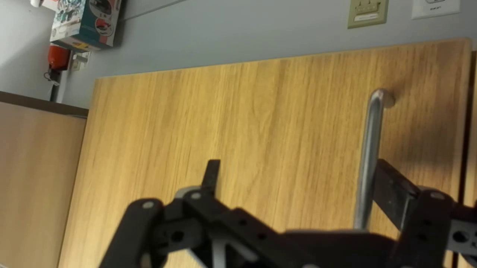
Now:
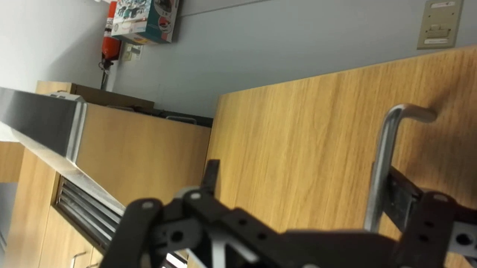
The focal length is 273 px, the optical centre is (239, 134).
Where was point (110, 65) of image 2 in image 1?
[58, 76]
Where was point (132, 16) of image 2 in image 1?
[68, 19]
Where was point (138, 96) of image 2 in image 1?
[83, 107]
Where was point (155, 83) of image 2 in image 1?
hidden
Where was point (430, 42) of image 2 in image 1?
[360, 18]
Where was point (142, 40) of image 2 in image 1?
[81, 45]
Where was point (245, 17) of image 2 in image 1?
[182, 13]
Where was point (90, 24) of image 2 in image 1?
[37, 33]
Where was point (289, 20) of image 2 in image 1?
[223, 11]
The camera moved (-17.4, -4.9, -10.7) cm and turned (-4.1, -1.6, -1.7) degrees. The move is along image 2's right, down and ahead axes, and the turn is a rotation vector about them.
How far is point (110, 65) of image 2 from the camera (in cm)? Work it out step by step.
In image 1: (58, 76)
Lens distortion: small
Corrected for the turn = (58, 76) rotated by (4.1, 1.6, 1.7) degrees = (68, 51)
Parallax in x = 68 - 110 = -42 px
Pixels from centre = 68 - 239 = -171 px
Depth = (focal length * move right - pixels from centre * move ahead) / parallax = (273 * (-17.4) - (-171) * (-10.7)) / (-42) = (-4750.2 - 1829.7) / (-42) = -6579.9 / (-42) = 156.7 cm
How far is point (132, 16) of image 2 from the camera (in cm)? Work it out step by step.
In image 1: (68, 19)
Lens distortion: small
Corrected for the turn = (68, 19) rotated by (4.1, 1.6, 1.7) degrees = (77, -8)
Parallax in x = 77 - 132 = -55 px
Pixels from centre = 77 - 239 = -162 px
Depth = (focal length * move right - pixels from centre * move ahead) / parallax = (273 * (-17.4) - (-162) * (-10.7)) / (-55) = (-4750.2 - 1733.4) / (-55) = -6483.6 / (-55) = 117.9 cm
